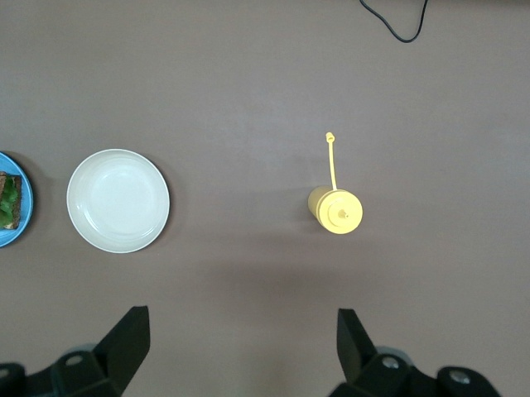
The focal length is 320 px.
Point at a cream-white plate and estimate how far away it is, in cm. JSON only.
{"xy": [117, 194], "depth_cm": 62.0}
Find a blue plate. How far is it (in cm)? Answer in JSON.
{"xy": [10, 167], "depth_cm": 61.5}
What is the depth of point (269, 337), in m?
0.641
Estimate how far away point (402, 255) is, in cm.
61.9
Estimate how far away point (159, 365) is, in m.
0.654
